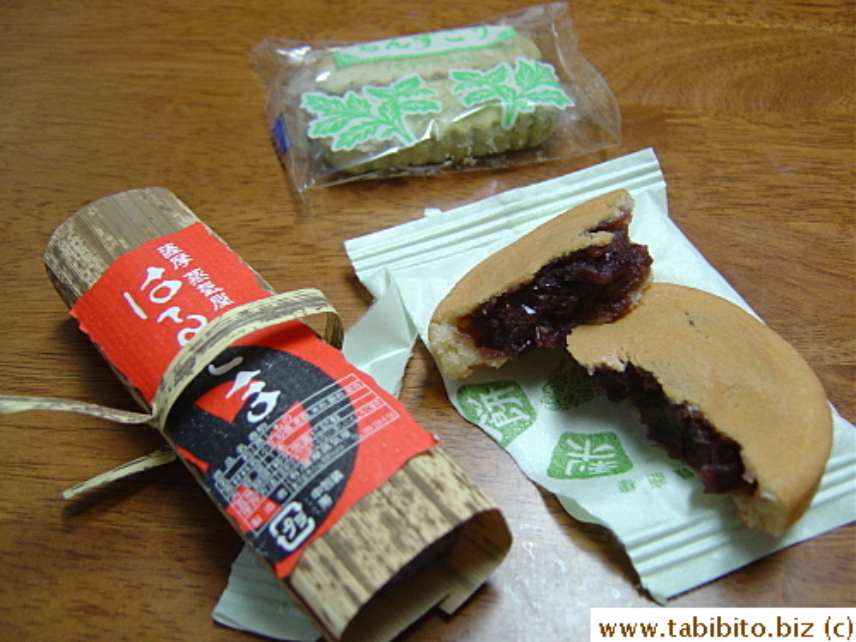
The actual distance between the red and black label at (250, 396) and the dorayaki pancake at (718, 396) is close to 9.8 centimetres.
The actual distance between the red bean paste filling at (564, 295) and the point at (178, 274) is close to 8.6 centimetres.
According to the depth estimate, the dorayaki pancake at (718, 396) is 24.4 centimetres from the camera.
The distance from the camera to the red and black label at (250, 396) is 23.7 centimetres.
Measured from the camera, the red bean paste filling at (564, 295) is 26.1 centimetres away.
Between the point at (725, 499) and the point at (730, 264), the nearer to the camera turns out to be the point at (725, 499).
